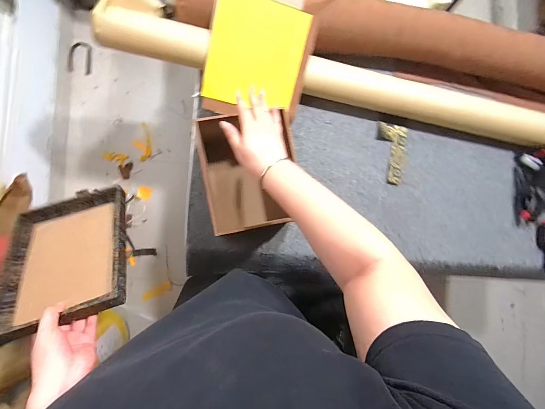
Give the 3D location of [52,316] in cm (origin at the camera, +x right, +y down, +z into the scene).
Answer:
(-33.4, 17.1, 43.6)

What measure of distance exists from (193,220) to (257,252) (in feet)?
0.631

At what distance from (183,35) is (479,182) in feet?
3.045

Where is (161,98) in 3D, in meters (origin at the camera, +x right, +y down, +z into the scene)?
(-0.555, -0.528, 1.429)

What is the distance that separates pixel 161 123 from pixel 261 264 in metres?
1.025

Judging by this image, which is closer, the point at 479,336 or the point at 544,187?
the point at 544,187

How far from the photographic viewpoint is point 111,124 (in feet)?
4.675

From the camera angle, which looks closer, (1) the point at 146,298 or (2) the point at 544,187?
(2) the point at 544,187

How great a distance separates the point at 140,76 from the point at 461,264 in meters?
1.562

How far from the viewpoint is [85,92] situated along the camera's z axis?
140.7 cm

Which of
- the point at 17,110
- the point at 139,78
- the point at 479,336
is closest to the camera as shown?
the point at 17,110

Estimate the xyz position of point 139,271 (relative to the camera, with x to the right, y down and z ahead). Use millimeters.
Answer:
(-673, 336, 1449)

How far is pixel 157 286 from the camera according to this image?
1449mm

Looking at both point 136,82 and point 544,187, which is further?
point 136,82

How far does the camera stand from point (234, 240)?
781 millimetres

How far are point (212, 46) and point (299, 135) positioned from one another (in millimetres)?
315

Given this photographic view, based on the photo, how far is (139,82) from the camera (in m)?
1.412

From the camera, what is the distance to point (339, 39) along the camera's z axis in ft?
2.428

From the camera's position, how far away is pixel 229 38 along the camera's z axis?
711mm

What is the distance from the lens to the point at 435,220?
85.7 cm

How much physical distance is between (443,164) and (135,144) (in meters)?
1.361

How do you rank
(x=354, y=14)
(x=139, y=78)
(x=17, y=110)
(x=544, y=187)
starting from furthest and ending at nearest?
(x=139, y=78)
(x=17, y=110)
(x=544, y=187)
(x=354, y=14)

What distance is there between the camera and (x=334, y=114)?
2.730ft
